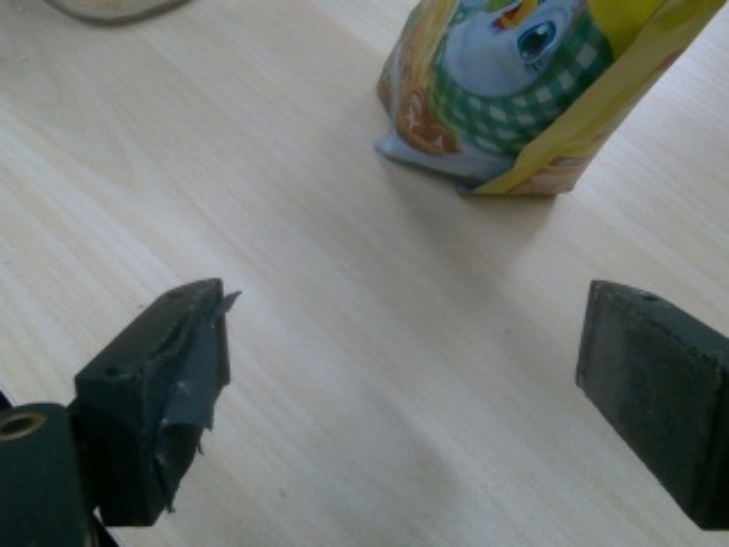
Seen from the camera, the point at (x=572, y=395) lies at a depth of 156 mm.
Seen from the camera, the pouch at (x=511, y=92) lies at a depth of 129 mm.
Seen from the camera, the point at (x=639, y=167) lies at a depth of 216 mm.
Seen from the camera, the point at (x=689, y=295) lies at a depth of 184 mm.
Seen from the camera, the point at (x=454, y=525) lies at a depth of 130 mm.
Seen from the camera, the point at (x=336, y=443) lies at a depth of 134 mm.
